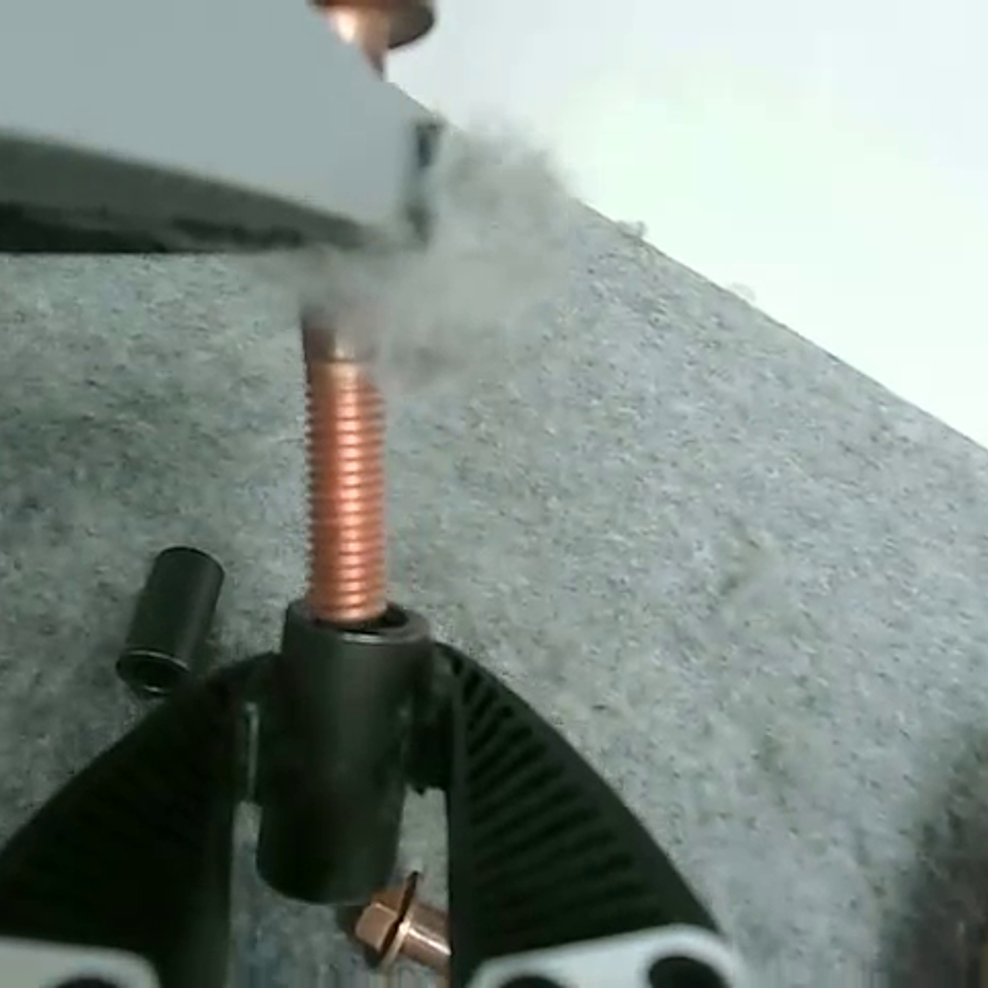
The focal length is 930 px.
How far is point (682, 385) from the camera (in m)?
0.371
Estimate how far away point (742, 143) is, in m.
0.415
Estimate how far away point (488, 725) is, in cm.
10.9
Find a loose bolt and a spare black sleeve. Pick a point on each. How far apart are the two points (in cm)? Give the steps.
Loose bolt: pixel (404, 927), depth: about 17.6 cm
Spare black sleeve: pixel (167, 616), depth: about 21.1 cm
Difference across the image: about 7.6 cm
Depth difference = 21.1 - 17.6 = 3.5 cm
Straight-line distance = sqrt(difference across the image^2 + depth difference^2) = sqrt(7.6^2 + 3.5^2) = 8.4 cm
